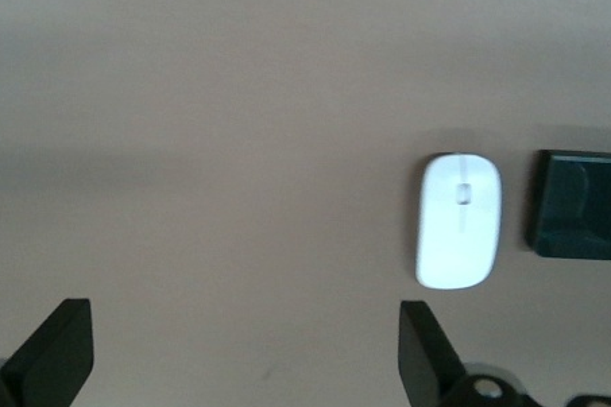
1. Side offset from my fingertips to the white mouse @ (460, 193), in centimeters? Return JSON. Use signs: + is right.
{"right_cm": 14.2}
2. how far away is the white mouse @ (460, 193) from the camera in this shot
Use centimeters. Return JSON.
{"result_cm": 37.8}
